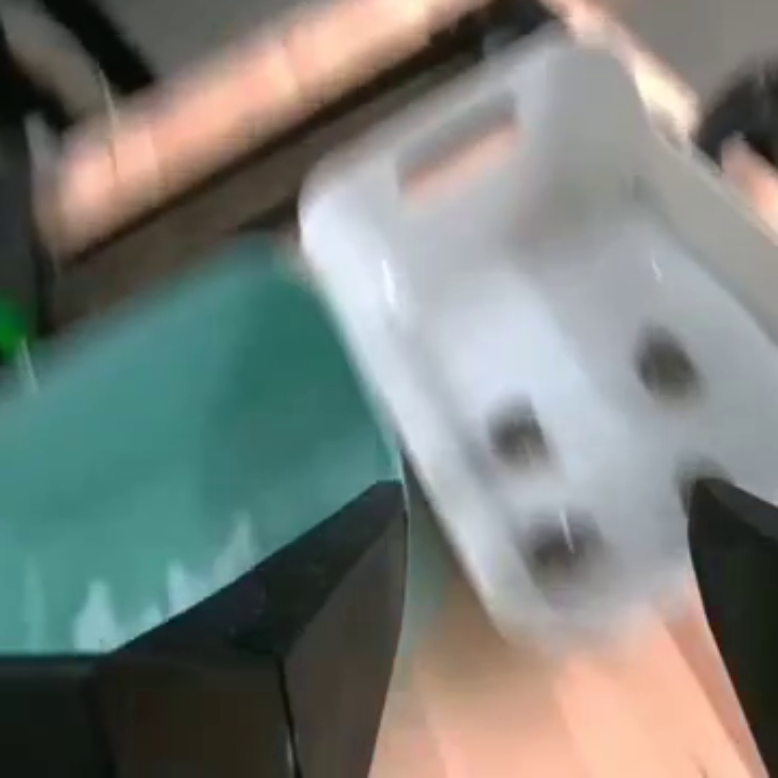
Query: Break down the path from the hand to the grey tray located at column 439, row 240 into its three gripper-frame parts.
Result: 1 in to the left, 0 in up, 8 in forward
